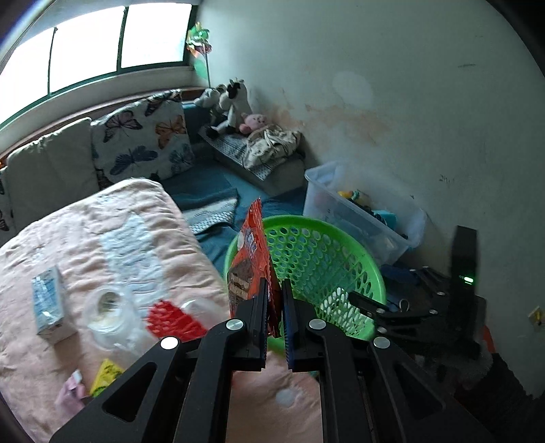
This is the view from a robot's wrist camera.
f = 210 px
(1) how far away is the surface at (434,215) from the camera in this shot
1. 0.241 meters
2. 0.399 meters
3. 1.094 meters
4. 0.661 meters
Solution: 4
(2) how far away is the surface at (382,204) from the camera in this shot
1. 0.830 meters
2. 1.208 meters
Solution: 1
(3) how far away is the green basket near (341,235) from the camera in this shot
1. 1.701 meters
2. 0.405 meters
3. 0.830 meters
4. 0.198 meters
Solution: 2
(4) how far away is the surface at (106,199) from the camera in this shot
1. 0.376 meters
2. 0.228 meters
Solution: 1
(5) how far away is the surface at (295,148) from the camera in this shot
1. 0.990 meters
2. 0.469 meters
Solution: 1
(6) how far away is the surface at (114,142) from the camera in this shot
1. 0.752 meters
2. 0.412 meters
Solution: 1
